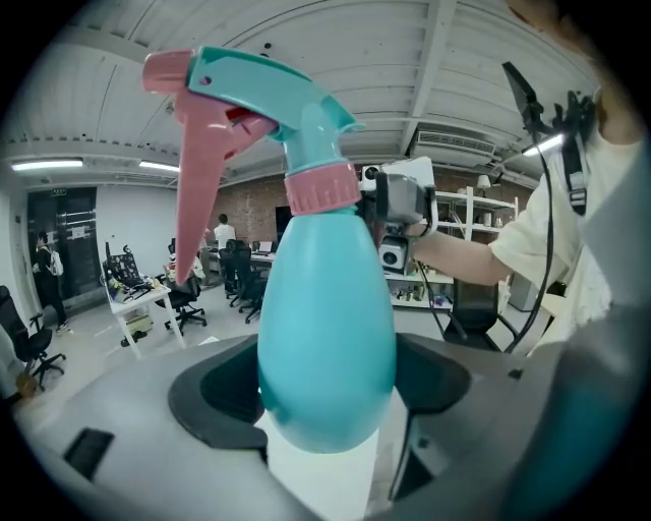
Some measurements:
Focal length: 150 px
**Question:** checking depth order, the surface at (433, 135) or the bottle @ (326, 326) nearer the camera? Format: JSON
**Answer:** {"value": "bottle @ (326, 326)"}

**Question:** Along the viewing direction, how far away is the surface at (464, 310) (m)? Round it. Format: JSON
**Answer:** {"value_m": 1.0}

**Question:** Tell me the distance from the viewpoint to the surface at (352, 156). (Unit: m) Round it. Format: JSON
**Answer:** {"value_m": 2.6}

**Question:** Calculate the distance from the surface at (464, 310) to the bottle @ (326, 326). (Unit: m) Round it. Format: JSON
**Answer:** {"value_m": 1.6}

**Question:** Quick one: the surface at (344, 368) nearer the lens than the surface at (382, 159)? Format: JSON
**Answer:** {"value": true}

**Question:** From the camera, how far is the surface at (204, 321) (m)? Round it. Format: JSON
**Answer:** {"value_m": 1.8}

